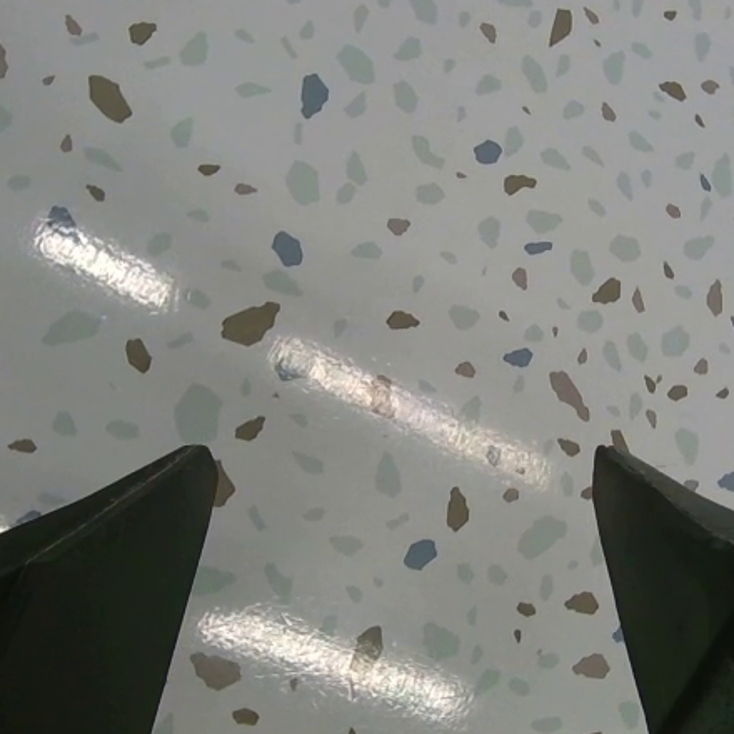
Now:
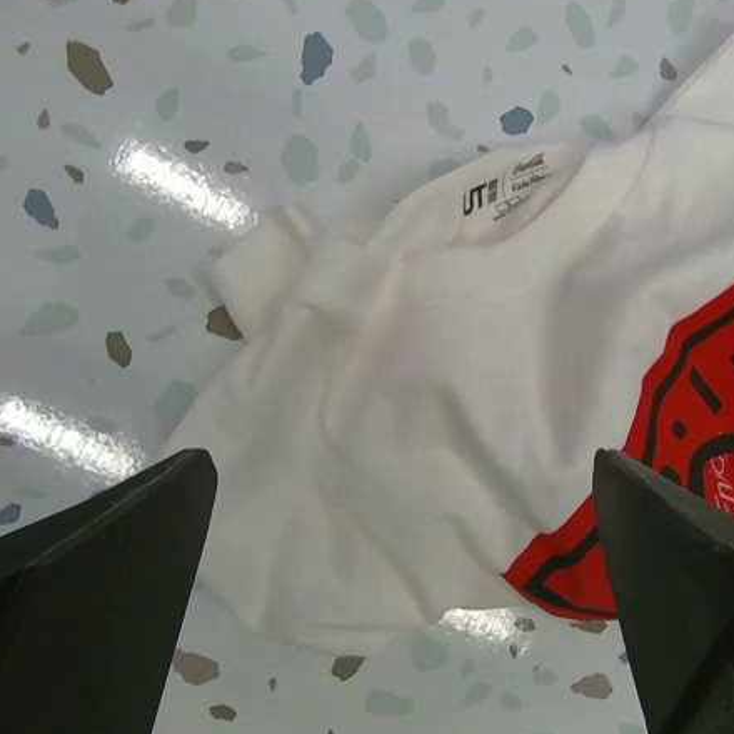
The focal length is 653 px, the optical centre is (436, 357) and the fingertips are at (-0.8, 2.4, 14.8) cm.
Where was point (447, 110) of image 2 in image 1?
[429, 142]
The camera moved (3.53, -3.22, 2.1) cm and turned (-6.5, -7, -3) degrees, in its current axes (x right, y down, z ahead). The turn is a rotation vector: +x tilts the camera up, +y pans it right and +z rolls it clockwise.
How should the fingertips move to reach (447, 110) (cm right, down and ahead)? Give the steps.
Same point in image 1: (429, 142)
Lens distortion: small
Without the rotation = (429, 142) rotated by (6.5, 7, 3) degrees = (525, 56)
Disparity in x = 525 − 447 = 78 px
Pixels from centre = 525 − 436 = 89 px
Depth = (focal length × move right − pixels from centre × move ahead) / disparity = (653 × 3.53 − 89 × 2.1) / 78 = (2305.09 − 186.9) / 78 = 2118.19 / 78 = 27.2 cm
Right of the camera = (x − centre x) × depth / focal length = (447 − 436) × 27.2 / 653 = 0.5 cm
Down from the camera = (y − centre y) × depth / focal length = (110 − 357) × 27.2 / 653 = -10.3 cm
Offset = (right, down, depth) − fingertips = (0.5, -10.3, 27.2) − (-0.8, 2.4, 14.8) = (1.3, -12.7, 12.4) cm
Between the fingers? no
